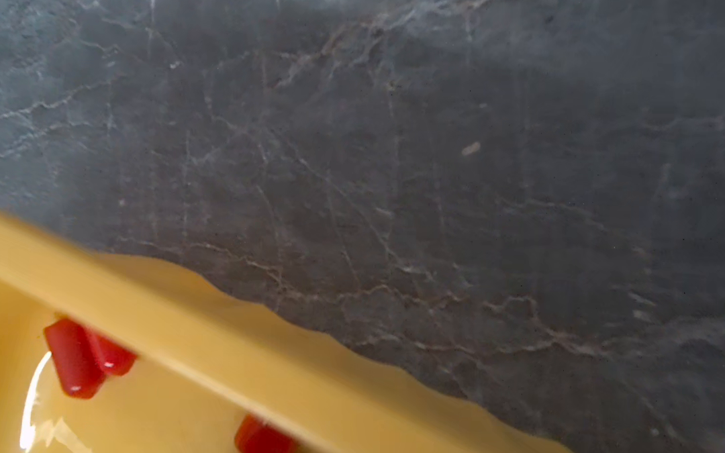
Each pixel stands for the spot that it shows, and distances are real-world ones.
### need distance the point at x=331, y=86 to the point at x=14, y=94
3.5 in

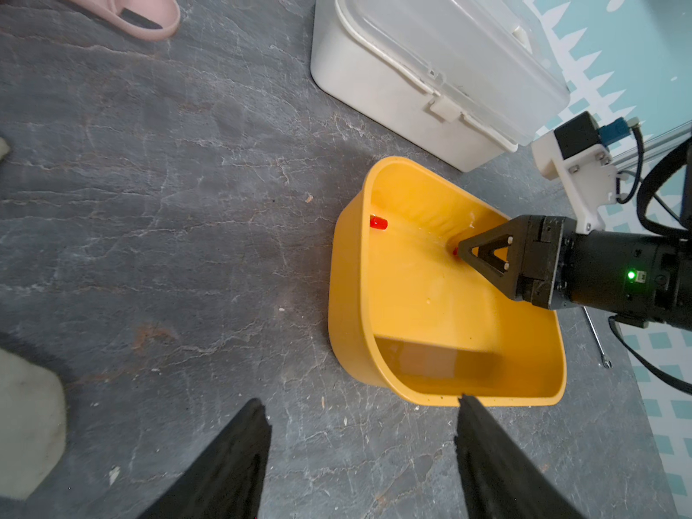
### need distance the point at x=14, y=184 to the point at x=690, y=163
13.9 in

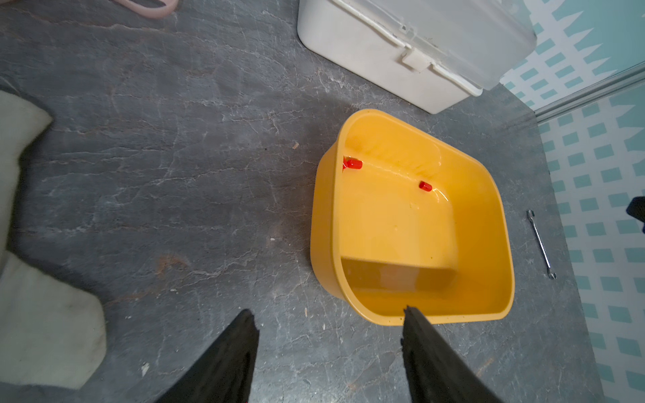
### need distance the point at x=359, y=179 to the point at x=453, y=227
6.7 in

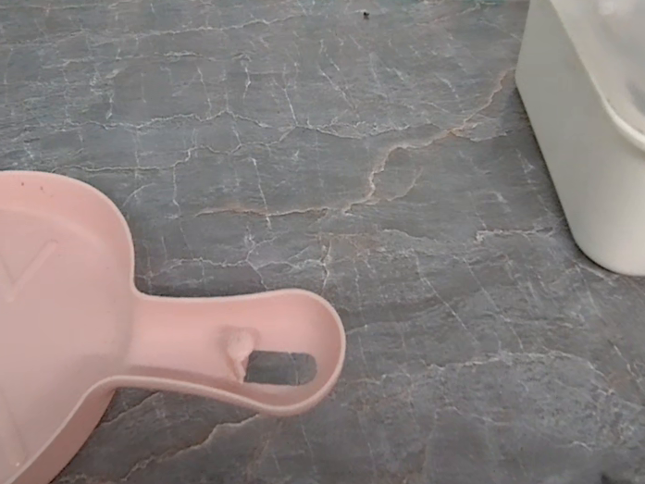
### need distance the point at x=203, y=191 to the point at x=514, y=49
8.1 in

